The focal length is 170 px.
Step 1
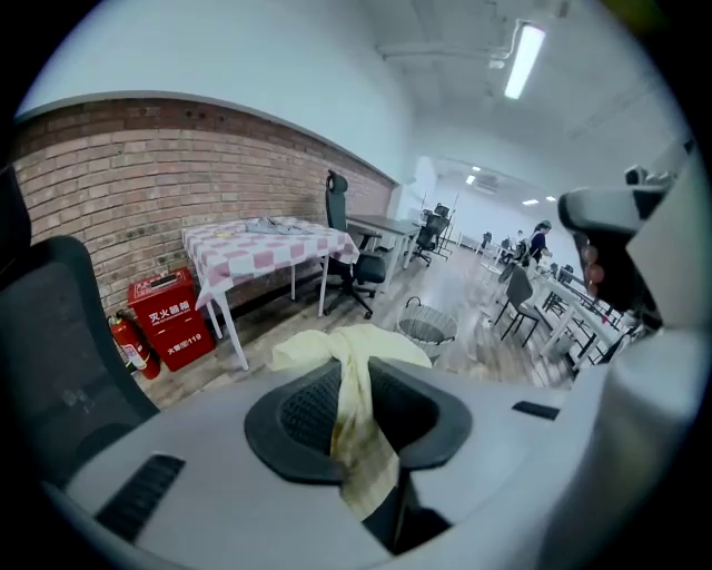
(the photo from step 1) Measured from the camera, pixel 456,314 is 183 centimeters away.
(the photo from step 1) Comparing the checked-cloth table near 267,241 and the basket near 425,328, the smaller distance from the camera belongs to the checked-cloth table.
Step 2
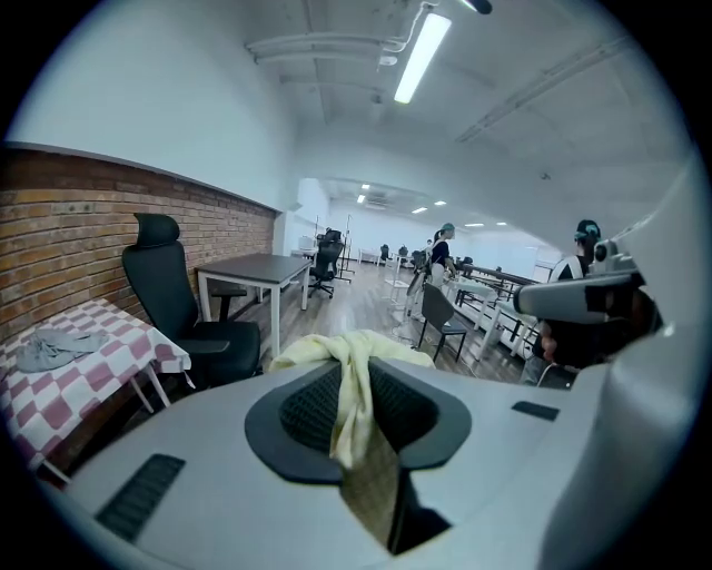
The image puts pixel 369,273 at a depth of 564 centimeters.
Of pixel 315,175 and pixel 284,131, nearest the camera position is pixel 284,131.
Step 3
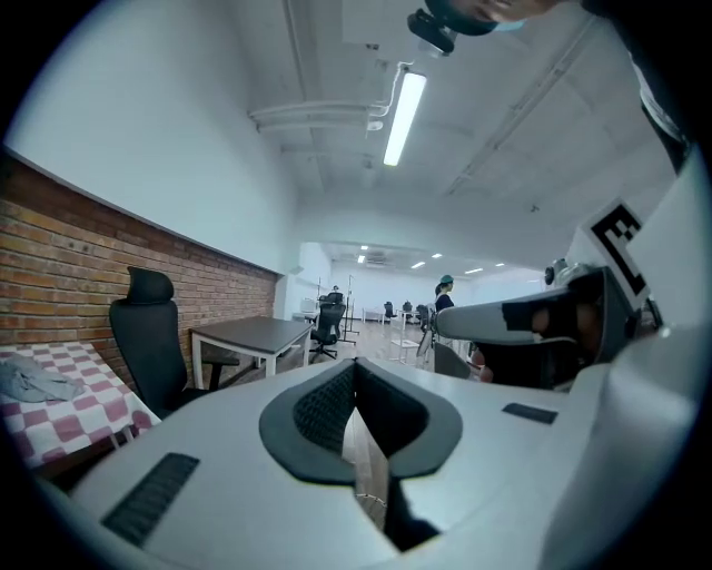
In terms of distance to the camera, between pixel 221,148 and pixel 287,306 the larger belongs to pixel 287,306.
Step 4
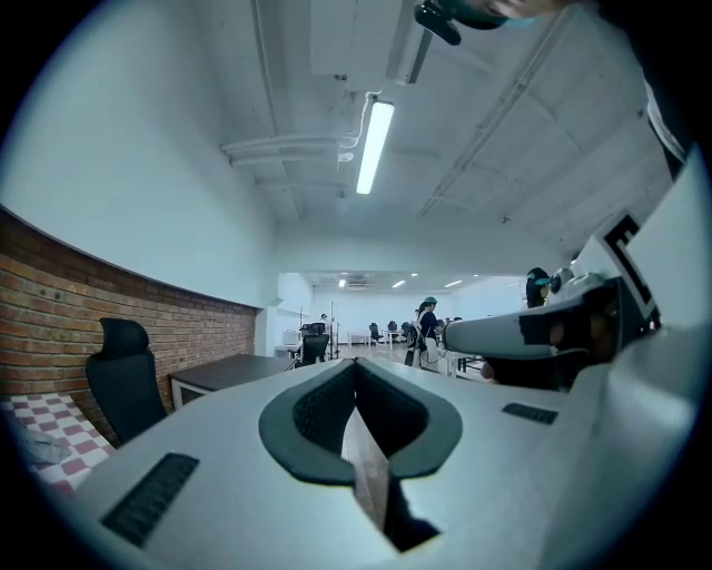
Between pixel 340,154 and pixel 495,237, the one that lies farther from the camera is pixel 495,237.
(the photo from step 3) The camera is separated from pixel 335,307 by 270 centimeters.
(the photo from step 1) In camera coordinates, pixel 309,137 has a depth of 110 centimeters.
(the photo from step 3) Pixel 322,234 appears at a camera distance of 284 centimeters.
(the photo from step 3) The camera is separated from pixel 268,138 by 149 centimeters.
